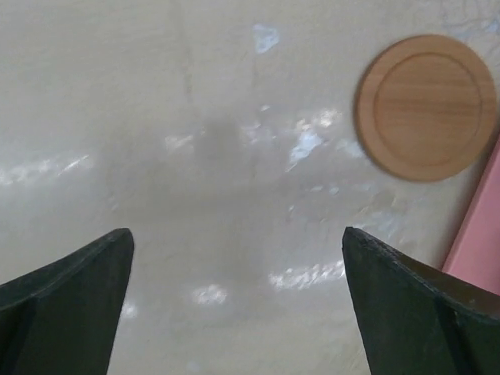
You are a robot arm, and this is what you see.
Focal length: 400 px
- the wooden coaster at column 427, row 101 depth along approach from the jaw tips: 5 inches.
